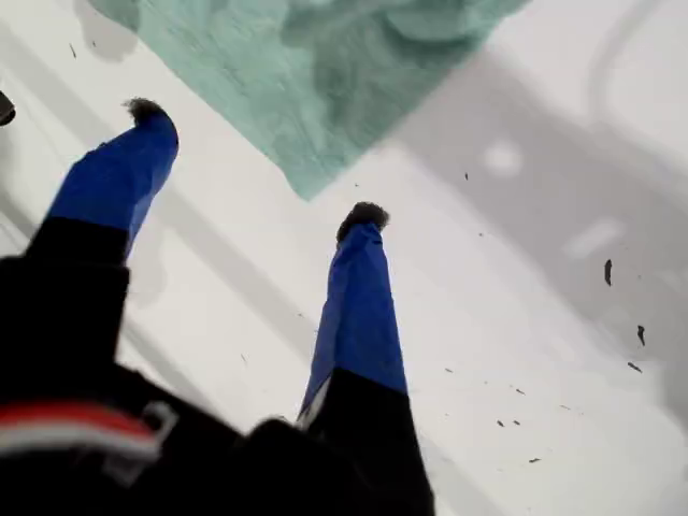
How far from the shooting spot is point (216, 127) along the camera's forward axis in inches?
10.47

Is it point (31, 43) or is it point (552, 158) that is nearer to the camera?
point (552, 158)

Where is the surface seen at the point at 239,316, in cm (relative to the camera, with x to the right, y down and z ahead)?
(-6.6, 3.8, 34.2)

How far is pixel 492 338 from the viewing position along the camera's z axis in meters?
0.24

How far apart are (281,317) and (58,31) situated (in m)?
0.20

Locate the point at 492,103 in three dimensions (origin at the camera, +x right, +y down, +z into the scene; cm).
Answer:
(5.5, -5.6, 19.1)

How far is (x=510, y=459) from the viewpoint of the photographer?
0.28 metres

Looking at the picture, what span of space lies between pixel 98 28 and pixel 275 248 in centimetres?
14.7

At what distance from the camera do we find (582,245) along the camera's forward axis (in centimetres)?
20.1

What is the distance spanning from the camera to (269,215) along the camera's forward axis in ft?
0.92

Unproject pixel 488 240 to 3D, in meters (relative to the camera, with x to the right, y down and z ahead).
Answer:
(0.061, -0.007, 0.219)

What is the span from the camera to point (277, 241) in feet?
0.94

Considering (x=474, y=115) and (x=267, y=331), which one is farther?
(x=267, y=331)

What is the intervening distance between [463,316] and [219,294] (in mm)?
165

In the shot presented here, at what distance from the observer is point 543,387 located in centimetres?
24.2

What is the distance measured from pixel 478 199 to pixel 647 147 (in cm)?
6.0

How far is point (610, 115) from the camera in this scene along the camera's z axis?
6.87 inches

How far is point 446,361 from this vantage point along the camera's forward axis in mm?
264

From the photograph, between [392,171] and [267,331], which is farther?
[267,331]

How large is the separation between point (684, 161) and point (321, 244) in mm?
156
